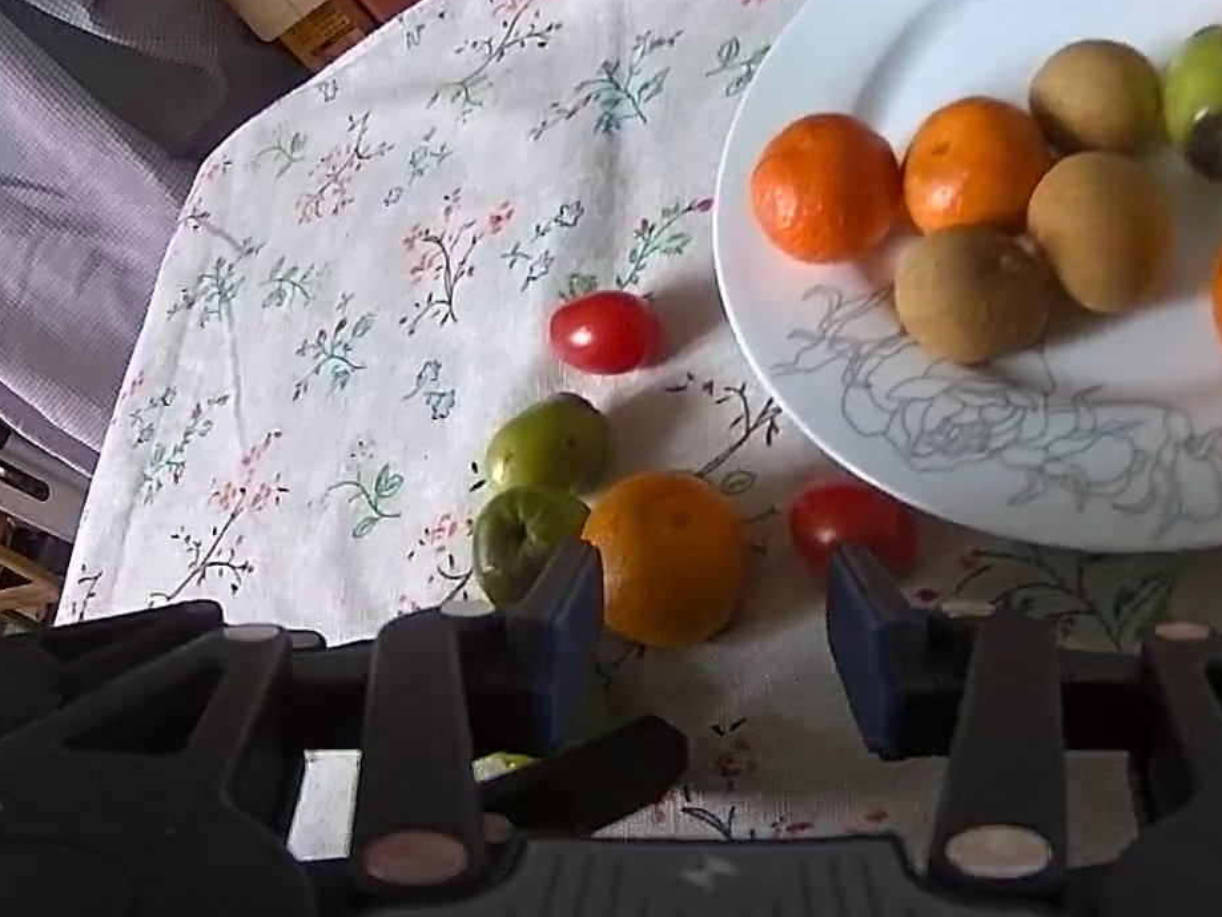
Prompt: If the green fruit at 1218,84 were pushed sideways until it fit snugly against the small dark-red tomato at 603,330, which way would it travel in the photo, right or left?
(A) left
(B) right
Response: (A)

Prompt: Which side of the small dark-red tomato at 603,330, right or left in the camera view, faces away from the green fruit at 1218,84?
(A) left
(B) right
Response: (A)

